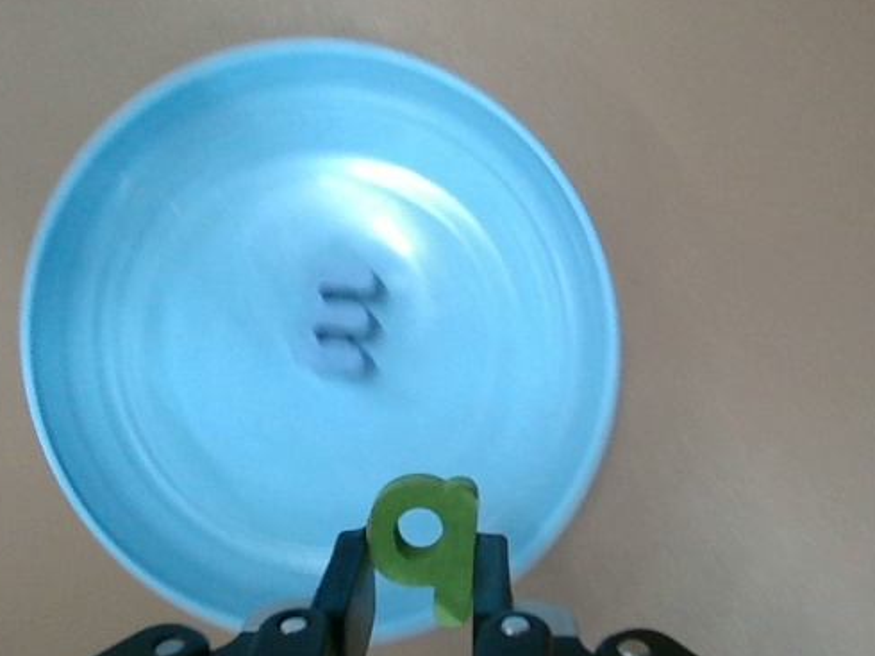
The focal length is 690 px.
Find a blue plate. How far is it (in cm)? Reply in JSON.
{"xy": [318, 277], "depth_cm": 24.0}
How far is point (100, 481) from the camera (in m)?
0.242
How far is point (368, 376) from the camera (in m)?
0.250
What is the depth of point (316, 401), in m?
0.251
